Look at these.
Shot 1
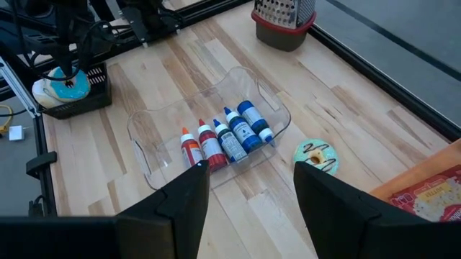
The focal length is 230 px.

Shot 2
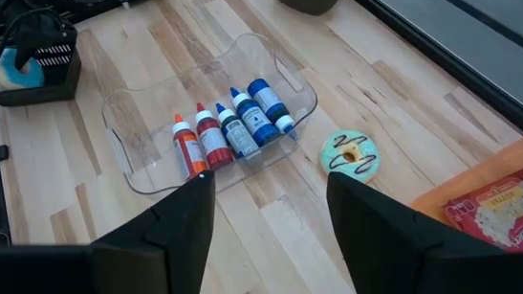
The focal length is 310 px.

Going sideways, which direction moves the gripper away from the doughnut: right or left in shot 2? left
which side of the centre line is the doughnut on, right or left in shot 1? right
